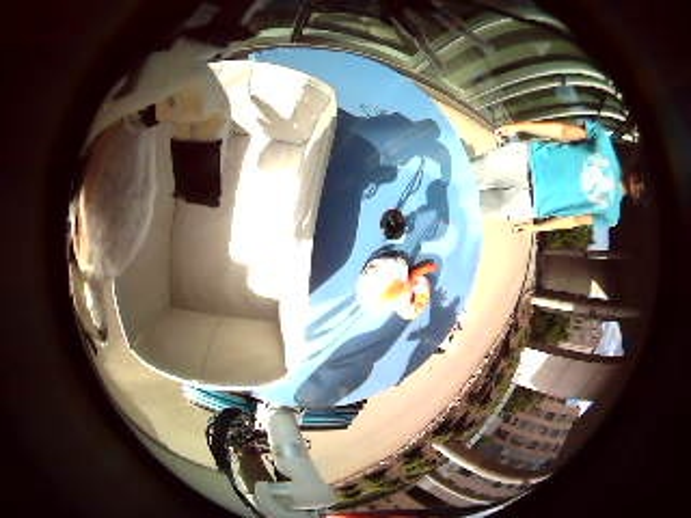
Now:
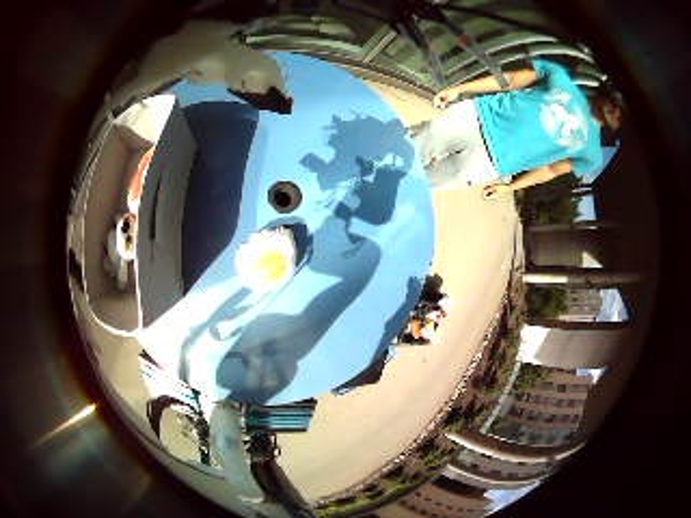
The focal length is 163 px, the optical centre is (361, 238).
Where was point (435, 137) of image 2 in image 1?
[489, 170]
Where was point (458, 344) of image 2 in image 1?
[462, 358]
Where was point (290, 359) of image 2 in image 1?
[368, 364]
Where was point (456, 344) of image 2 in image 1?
[460, 358]
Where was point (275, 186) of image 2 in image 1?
[386, 214]
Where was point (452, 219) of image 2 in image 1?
hidden
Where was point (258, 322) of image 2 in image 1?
[354, 335]
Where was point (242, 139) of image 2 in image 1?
[357, 159]
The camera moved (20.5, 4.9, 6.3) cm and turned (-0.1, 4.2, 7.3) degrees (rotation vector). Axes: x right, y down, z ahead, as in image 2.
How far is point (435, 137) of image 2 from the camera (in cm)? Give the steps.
Same point in image 1: (489, 170)
Lens distortion: too large to triangulate
Depth ≈ 65.7 cm
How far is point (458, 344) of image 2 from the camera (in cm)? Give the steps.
Same point in image 1: (462, 358)
Lens distortion: too large to triangulate
Depth ≈ 228.2 cm
